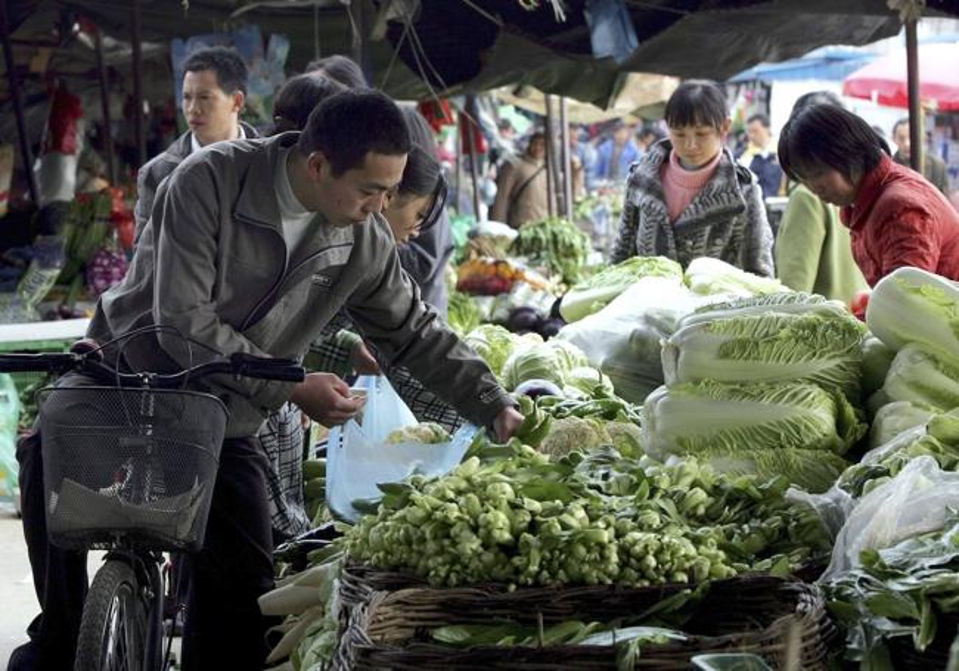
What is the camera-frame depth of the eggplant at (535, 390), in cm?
566.4
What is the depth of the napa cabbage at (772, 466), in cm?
397.9
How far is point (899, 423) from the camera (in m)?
3.912
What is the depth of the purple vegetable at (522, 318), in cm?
1048.4
